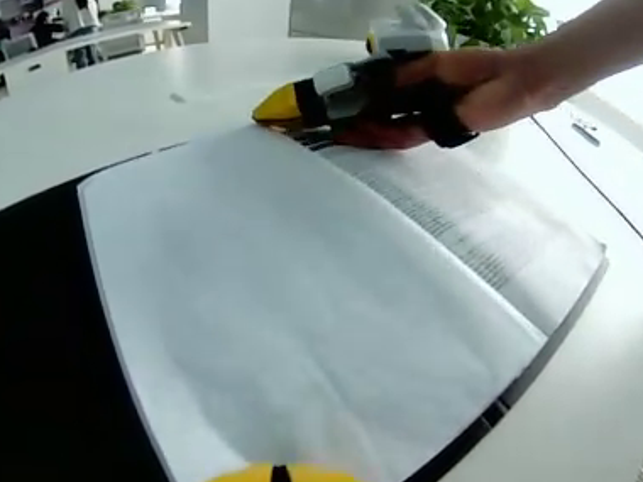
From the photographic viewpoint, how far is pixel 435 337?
0.162 m

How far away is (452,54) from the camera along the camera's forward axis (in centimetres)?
24.4

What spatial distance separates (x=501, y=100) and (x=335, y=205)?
0.149 metres

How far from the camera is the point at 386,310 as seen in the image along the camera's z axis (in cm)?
17.1

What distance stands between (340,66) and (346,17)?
10.509ft

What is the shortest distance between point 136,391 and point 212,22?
113.60 inches

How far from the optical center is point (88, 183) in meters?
0.247

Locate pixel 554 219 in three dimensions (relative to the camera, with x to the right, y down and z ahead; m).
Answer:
(0.211, -0.029, 0.275)

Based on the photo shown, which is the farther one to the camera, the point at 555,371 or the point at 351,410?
the point at 555,371

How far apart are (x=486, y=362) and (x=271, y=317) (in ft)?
0.352

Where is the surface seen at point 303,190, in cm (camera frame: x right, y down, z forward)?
(-1.2, -3.5, 24.5)

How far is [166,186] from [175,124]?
148 millimetres

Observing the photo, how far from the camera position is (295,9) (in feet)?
10.233

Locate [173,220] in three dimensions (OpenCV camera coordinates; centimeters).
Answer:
(-9.3, -1.5, 21.3)

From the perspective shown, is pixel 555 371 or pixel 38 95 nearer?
pixel 555 371

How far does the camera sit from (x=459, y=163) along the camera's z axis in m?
0.329

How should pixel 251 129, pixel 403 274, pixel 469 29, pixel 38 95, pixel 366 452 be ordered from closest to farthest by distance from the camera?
1. pixel 366 452
2. pixel 403 274
3. pixel 251 129
4. pixel 38 95
5. pixel 469 29

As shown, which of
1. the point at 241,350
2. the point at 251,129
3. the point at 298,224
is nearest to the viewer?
the point at 241,350

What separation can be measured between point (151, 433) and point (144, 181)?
19.7 centimetres

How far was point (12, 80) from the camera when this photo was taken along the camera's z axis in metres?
1.343

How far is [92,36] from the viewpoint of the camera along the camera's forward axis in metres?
1.927

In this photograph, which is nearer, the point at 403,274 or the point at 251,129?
the point at 403,274

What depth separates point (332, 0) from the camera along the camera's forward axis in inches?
110.49
